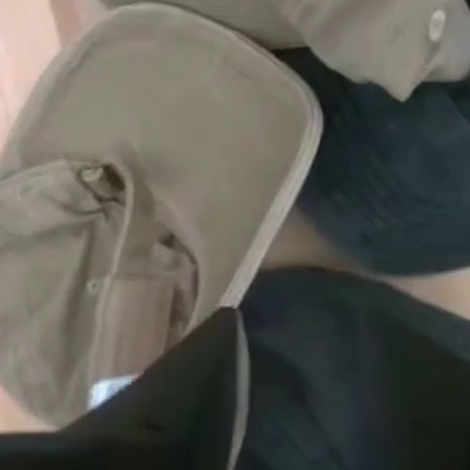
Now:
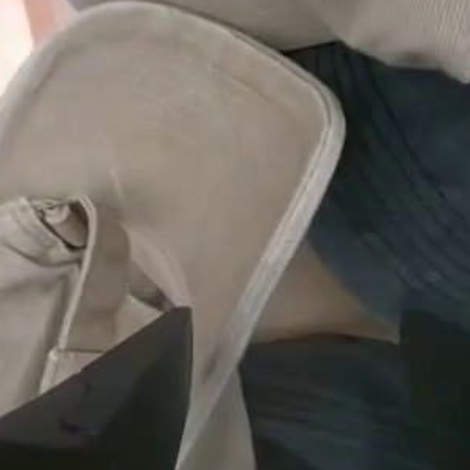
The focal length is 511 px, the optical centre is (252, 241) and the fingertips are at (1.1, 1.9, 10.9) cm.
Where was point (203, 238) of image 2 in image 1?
[214, 196]
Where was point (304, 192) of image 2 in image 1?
[298, 167]
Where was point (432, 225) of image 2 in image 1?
[381, 188]
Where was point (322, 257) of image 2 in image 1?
[302, 209]
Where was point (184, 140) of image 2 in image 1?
[198, 118]
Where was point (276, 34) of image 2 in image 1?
[267, 37]
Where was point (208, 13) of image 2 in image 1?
[214, 16]
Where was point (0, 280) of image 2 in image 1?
[40, 226]
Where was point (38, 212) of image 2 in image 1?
[74, 171]
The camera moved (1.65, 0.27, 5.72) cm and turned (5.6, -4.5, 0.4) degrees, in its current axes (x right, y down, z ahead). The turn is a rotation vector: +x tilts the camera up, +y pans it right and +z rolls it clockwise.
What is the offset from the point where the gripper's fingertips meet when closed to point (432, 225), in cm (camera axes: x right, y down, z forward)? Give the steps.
Match in image 1: (381, 188)
Lens distortion: small, but the point shifts too little to triangulate reliably
Estimated depth ~ 15.2 cm
Right of the camera = (x - centre x) * depth / focal length = (432 - 252) * 15.2 / 511 = 5.4 cm
Down from the camera = (y - centre y) * depth / focal length = (225 - 241) * 15.2 / 511 = -0.5 cm
Offset = (right, down, depth) - fingertips = (5.4, -0.5, 15.2) - (1.1, 1.9, 10.9) = (4.3, -2.4, 4.3) cm
Would the fingertips close on that exact spot? no
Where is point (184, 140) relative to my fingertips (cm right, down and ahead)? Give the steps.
Match in image 1: (198, 118)
Lens distortion: small
With the camera's turn undone = (198, 118) rotated by (-5.6, 4.5, -0.4) degrees = (238, 171)
Shift in x = 238 - 184 = 54 px
Pixels from centre = 238 - 252 = -14 px
Depth = (focal length * move right - pixels from centre * move ahead) / shift = (511 * 1.65 - (-14) * 5.72) / 54 = (843.15 - (-80.08)) / 54 = 923.23 / 54 = 17.1 cm
Right of the camera = (x - centre x) * depth / focal length = (184 - 252) * 17.1 / 511 = -2.3 cm
Down from the camera = (y - centre y) * depth / focal length = (140 - 241) * 17.1 / 511 = -3.4 cm
Offset = (right, down, depth) - fingertips = (-2.3, -3.4, 17.1) - (1.1, 1.9, 10.9) = (-3.4, -5.3, 6.2) cm
Would the fingertips close on that exact spot? no
